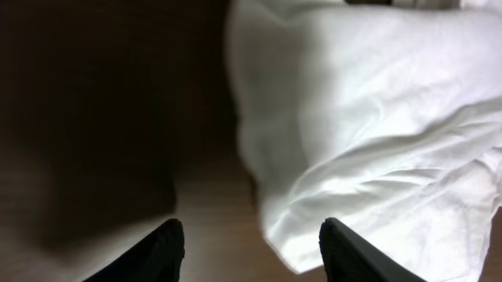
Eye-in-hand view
The lateral correction needed for the white cloth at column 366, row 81 is to the right.
